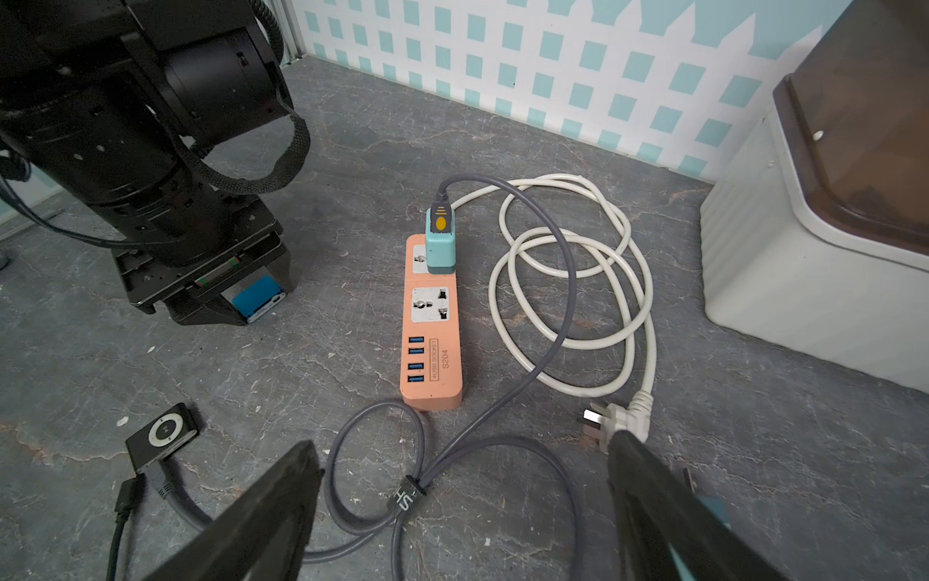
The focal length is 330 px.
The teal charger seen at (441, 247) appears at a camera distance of 27.9 centimeters.
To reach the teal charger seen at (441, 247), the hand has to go left.
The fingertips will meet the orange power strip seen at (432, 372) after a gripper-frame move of 2.1 centimeters to the left, 8.8 centimeters down and 14.0 centimeters forward.
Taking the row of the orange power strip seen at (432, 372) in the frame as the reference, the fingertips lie below it.
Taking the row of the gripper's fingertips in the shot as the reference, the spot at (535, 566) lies below it.
